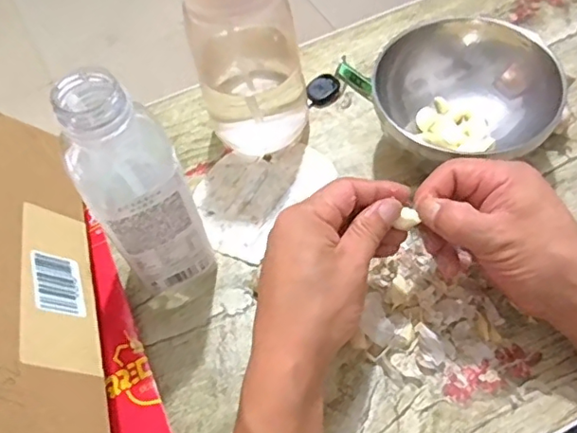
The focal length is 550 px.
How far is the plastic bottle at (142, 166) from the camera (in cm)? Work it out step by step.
Edge pixels: (76, 71), (182, 284)
Physical size: about 15.6 cm
Size in pixels = sqrt((182 - 76)^2 + (284 - 71)^2) = 238 px
Distance from the camera = focal length * physical size / size in pixels = 550 * 15.6 / 238 = 36.1 cm
